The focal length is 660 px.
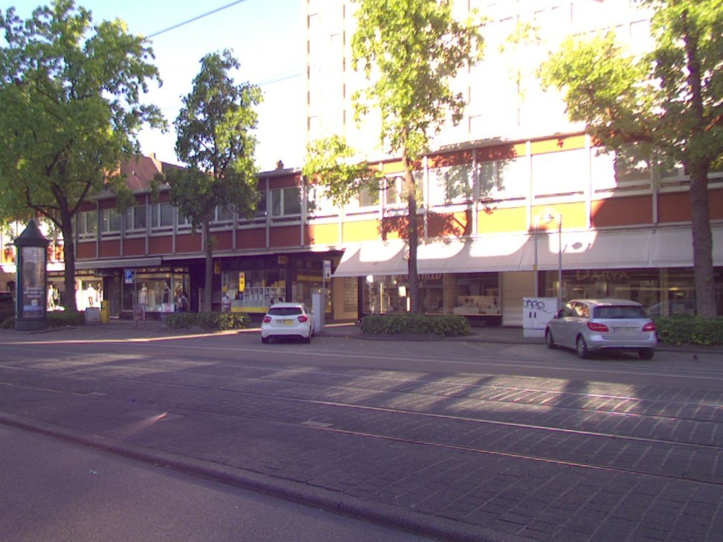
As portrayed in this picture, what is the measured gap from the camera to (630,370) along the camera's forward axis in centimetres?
1603

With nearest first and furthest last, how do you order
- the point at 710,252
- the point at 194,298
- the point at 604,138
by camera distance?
the point at 710,252 → the point at 604,138 → the point at 194,298

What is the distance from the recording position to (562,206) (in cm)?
2797

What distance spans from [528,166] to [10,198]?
964 inches

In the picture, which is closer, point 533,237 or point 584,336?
point 584,336

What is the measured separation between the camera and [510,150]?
29057mm

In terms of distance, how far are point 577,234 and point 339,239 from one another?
35.3 feet

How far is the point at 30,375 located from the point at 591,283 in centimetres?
2864

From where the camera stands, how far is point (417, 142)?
2521 centimetres

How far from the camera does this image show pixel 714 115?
21.7m

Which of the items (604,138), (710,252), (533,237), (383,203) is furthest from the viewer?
(383,203)

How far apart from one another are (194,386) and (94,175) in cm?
3005

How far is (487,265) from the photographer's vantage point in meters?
28.5

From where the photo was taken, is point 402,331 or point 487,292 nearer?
point 402,331

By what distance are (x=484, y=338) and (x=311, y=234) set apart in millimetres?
11711

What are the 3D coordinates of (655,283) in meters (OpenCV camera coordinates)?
(13.37, 0.58, 33.04)

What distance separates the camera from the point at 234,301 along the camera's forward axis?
3827 centimetres

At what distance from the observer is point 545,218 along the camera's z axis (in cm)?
2531

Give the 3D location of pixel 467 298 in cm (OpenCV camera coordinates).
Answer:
(494, 129, 3278)

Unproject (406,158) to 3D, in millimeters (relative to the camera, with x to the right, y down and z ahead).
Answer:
(1667, -4258, 26288)

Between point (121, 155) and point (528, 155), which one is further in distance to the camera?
point (121, 155)

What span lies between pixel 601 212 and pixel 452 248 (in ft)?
19.8

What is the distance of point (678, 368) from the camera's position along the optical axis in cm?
1680
